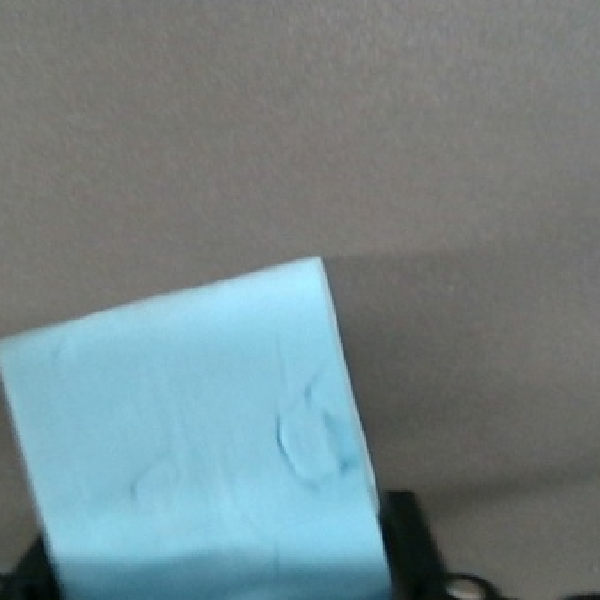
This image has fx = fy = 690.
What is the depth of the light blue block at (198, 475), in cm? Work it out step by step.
Actual size ≈ 6.0 cm
Endpoints: (41, 515), (362, 434)
Apparent size = √((362 − 41)² + (515 − 434)²) = 331 px
Depth = focal length × actual size / apparent size = 690 × 6.0 / 331 = 12.5 cm
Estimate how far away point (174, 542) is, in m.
0.125
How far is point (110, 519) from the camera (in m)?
0.125
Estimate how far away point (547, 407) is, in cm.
17.9
